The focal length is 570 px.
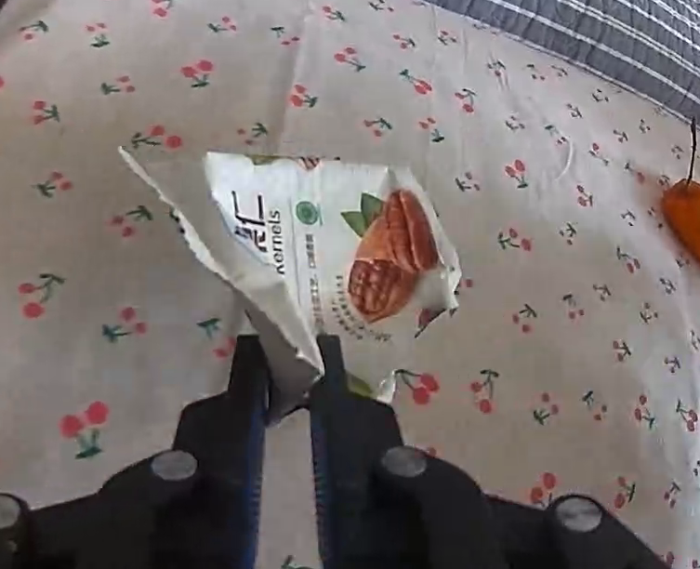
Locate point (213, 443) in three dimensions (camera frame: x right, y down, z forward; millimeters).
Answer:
(-21, 25, 86)

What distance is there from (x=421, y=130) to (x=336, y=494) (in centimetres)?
20.2

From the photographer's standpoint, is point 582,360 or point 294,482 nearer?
point 294,482

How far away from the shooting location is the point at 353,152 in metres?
0.229

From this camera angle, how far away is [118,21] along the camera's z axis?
21.6cm

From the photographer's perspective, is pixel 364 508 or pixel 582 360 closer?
pixel 364 508

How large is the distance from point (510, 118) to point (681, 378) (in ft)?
0.533

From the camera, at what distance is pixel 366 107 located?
0.806 ft

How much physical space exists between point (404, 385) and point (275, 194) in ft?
0.286

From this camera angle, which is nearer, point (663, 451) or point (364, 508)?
point (364, 508)

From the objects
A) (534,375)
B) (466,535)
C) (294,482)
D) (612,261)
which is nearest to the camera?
(466,535)

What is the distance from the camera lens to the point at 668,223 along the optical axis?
0.308 metres

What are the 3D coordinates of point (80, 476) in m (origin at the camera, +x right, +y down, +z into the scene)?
(-0.072, 0.055, 0.139)

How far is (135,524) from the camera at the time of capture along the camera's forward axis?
0.221 ft

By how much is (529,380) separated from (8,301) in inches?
7.33

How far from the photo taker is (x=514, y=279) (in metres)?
0.234

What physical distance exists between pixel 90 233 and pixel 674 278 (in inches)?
11.43

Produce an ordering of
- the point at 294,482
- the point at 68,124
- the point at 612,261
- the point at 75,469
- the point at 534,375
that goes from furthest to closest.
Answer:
the point at 612,261, the point at 534,375, the point at 68,124, the point at 294,482, the point at 75,469

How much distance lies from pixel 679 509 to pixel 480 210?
0.551 feet

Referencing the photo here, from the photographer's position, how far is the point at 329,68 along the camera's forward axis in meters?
0.247

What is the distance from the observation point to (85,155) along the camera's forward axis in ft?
0.612

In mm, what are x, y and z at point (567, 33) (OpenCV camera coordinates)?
(153, -166, 345)

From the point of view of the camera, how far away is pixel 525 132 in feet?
0.933
